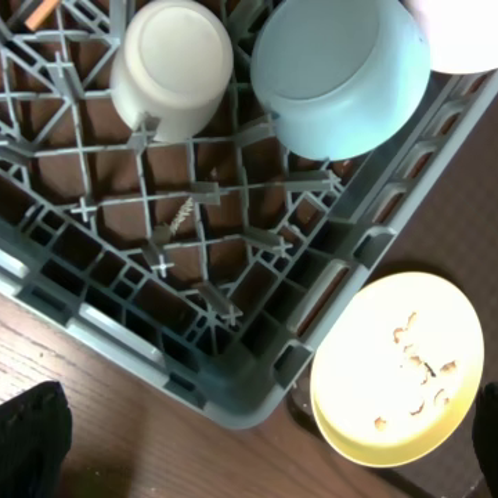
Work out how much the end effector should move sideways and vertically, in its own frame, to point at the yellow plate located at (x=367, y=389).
3.7 inches right, 9.1 inches down.

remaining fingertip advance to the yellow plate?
9.8 inches.

